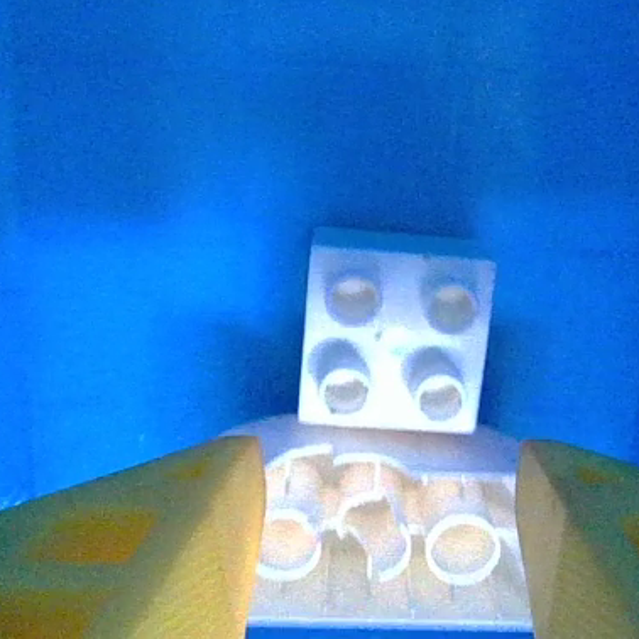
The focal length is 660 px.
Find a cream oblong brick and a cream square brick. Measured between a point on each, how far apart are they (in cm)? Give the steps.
Cream oblong brick: pixel (381, 546), depth ≈ 11.6 cm
Cream square brick: pixel (399, 330), depth ≈ 11.0 cm
Difference across the image ≈ 4.0 cm
Depth difference = 11.6 - 11.0 = 0.6 cm
Distance = √(difference across the image² + depth difference²) = √(4.0² + 0.6²) = 4.0 cm
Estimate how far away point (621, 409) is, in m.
0.136
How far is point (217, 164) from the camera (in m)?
0.124
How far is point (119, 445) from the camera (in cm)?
13.4
